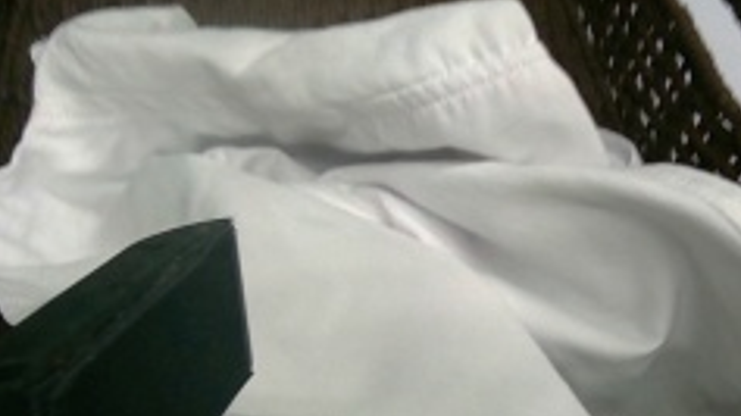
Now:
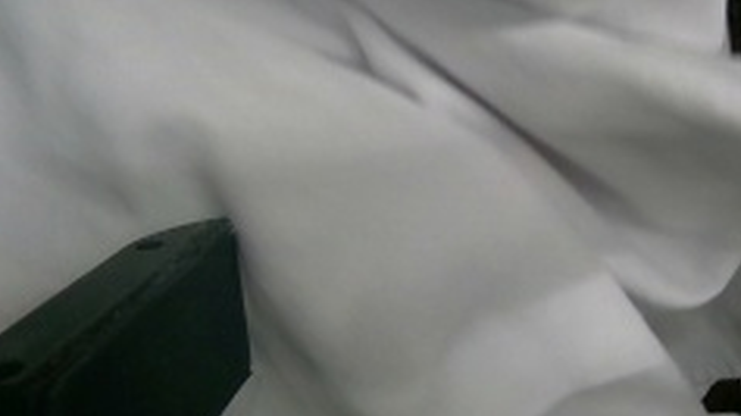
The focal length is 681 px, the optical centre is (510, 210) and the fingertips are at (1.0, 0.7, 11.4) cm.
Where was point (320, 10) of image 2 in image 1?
[365, 196]
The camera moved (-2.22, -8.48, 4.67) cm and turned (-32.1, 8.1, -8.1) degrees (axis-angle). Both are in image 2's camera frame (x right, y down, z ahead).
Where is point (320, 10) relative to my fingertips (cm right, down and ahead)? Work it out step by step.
In image 1: (365, 196)
Lens distortion: small
With the camera's turn undone = (365, 196) rotated by (32.1, -8.1, 8.1) degrees = (252, -285)
Disparity in y = -285 - 10 = -295 px
Pixels from centre = -285 - 210 = -495 px
Depth = (focal length × move down - pixels from centre × move ahead) / disparity = (681 × (-8.48) - (-495) × 4.67) / (-295) = (-5774.88 - (-2311.65)) / (-295) = -3463.23 / (-295) = 11.7 cm
Right of the camera = (x - centre x) × depth / focal length = (320 - 510) × 11.7 / 681 = -3.3 cm
Down from the camera = (y - centre y) × depth / focal length = (10 - 210) × 11.7 / 681 = -3.4 cm
Offset = (right, down, depth) - fingertips = (-3.3, -3.4, 11.7) - (1.0, 0.7, 11.4) = (-4.3, -4.1, 0.3) cm
Between the fingers? no
